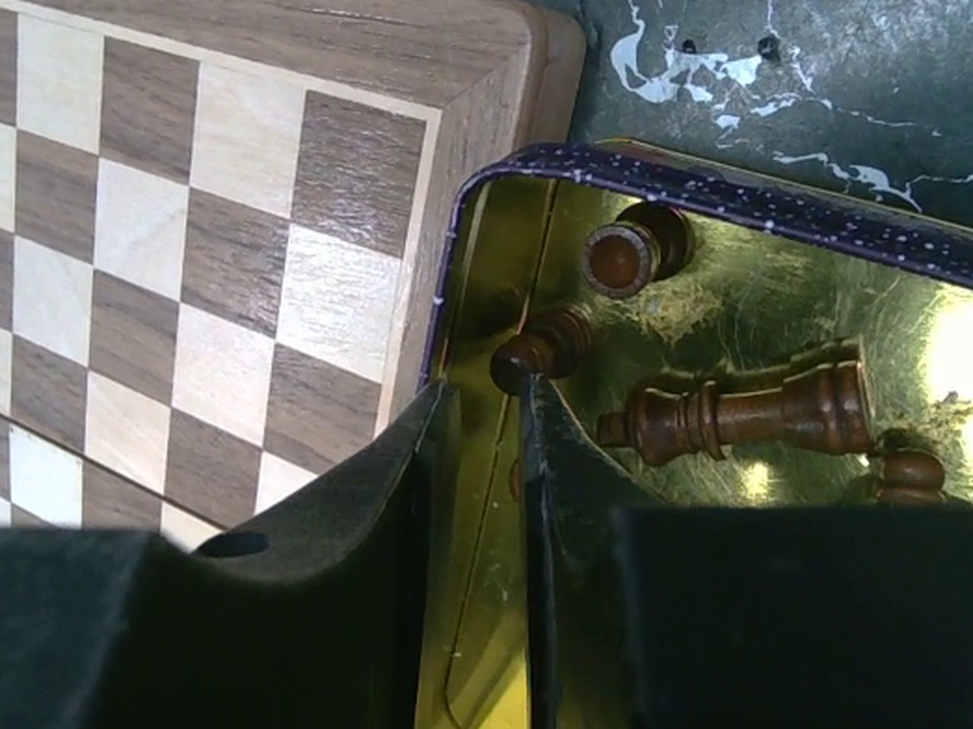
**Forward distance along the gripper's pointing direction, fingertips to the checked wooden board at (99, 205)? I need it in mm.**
71 mm from the fingertips.

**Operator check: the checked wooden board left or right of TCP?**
Should be left.

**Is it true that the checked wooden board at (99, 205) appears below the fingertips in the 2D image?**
No.

